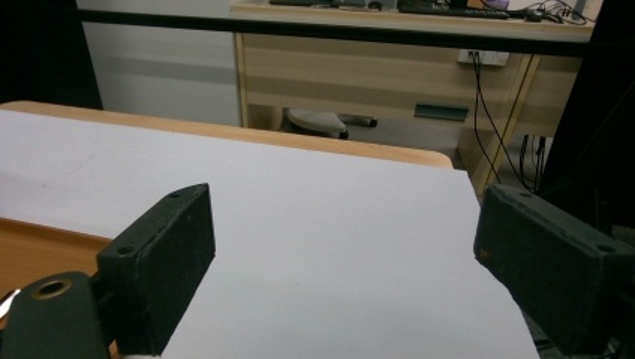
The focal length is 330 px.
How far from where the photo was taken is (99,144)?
420mm

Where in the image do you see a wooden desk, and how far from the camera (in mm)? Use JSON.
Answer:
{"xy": [388, 71], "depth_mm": 1314}

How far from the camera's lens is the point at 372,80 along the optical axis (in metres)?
1.350

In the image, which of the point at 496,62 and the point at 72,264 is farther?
the point at 496,62

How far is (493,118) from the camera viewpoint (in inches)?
51.21

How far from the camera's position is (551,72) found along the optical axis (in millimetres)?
1164

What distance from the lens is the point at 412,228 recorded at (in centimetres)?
29.4

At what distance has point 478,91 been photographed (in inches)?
49.57

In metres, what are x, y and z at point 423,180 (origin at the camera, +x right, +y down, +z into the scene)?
(0.123, 0.000, 0.371)

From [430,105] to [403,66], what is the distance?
0.199m

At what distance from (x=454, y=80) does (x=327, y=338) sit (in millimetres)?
1292

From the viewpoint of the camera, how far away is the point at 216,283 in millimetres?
230

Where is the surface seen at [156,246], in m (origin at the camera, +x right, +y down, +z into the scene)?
(-0.033, 0.014, 0.067)

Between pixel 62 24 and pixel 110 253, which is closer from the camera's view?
pixel 110 253

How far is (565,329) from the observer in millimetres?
68

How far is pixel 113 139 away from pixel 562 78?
55.60 inches

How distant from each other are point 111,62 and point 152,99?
0.797ft

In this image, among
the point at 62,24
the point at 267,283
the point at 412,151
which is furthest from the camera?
the point at 62,24
